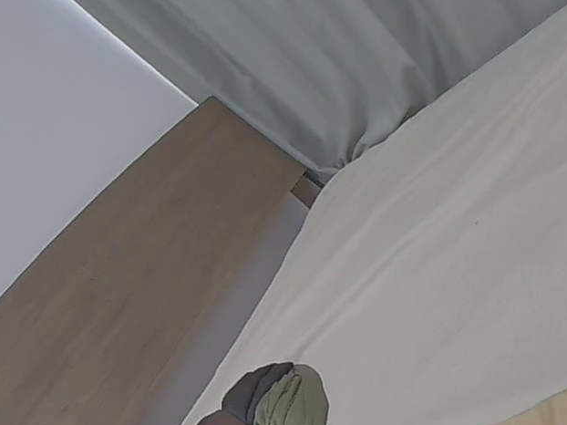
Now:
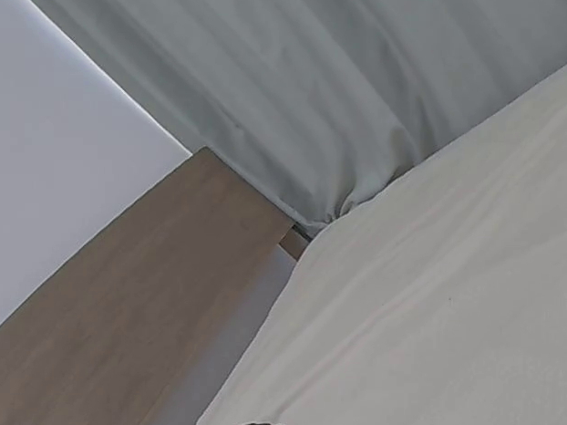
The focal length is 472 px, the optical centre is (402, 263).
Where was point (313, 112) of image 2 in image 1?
[321, 54]
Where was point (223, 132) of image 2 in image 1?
[229, 80]
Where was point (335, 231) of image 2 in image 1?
[347, 174]
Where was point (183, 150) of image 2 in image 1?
[189, 101]
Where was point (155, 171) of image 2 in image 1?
[161, 122]
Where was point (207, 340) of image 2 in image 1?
[222, 289]
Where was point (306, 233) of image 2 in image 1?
[318, 179]
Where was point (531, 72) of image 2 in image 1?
[546, 3]
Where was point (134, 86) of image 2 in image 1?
[136, 38]
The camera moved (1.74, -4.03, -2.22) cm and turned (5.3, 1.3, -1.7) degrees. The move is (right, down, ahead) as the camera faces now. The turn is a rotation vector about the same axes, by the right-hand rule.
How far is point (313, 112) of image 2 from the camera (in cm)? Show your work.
Same point in image 1: (321, 54)
Lens distortion: too large to triangulate
Depth: about 130.0 cm
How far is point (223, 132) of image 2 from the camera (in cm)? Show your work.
Same point in image 1: (229, 80)
Lens distortion: too large to triangulate
Depth: about 141.0 cm
